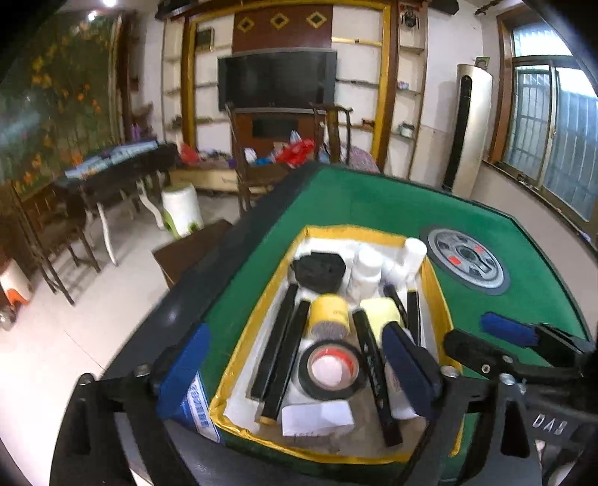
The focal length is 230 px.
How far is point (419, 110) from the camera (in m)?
1.625
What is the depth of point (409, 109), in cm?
173.7
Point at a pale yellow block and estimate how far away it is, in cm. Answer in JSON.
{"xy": [381, 312], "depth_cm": 23.3}
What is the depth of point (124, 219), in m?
1.974
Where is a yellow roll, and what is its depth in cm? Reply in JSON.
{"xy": [329, 312], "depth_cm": 21.1}
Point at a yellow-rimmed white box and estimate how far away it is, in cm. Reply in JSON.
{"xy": [261, 310], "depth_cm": 21.9}
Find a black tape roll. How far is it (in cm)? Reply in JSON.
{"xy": [330, 370], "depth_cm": 19.9}
